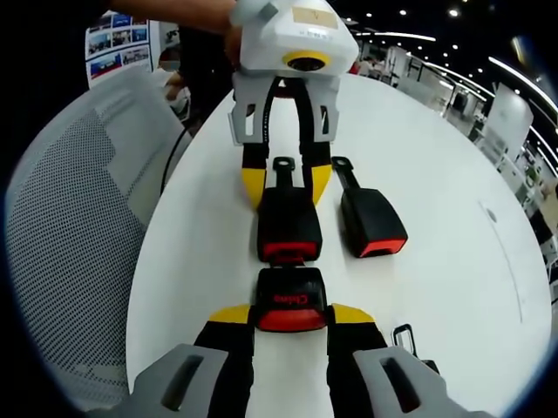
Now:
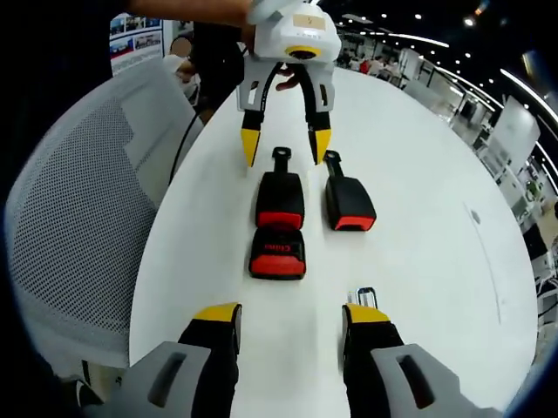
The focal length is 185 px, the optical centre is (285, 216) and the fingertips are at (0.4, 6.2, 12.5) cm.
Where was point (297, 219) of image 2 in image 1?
[312, 248]
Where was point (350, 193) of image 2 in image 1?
[375, 211]
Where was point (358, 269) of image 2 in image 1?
[391, 302]
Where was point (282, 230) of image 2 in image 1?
[292, 262]
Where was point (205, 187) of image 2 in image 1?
[199, 213]
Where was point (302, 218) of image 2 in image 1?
[319, 247]
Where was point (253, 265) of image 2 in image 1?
[262, 320]
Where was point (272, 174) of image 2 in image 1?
[274, 191]
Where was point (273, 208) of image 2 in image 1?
[280, 237]
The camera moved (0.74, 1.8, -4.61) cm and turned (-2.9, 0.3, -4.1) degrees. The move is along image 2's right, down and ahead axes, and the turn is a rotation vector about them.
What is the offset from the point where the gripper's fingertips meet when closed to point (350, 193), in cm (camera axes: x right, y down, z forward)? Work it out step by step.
Same point in image 1: (375, 211)
Lens distortion: too large to triangulate
Depth: about 20.3 cm
Right of the camera: about 7.6 cm
Down from the camera: about -2.6 cm
From the fingertips = (right, down, depth) - fingertips = (7.6, -2.6, 20.3) - (0.4, 6.2, 12.5) = (7.2, -8.8, 7.8) cm
Is that point where the fingertips would close? no
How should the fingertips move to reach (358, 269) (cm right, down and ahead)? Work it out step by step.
Same point in image 1: (391, 302)
Lens distortion: too large to triangulate
Depth: about 18.4 cm
Right of the camera: about 8.0 cm
Down from the camera: about 5.8 cm
From the fingertips = (right, down, depth) - fingertips = (8.0, 5.8, 18.4) - (0.4, 6.2, 12.5) = (7.6, -0.4, 5.9) cm
Is that point where the fingertips would close? no
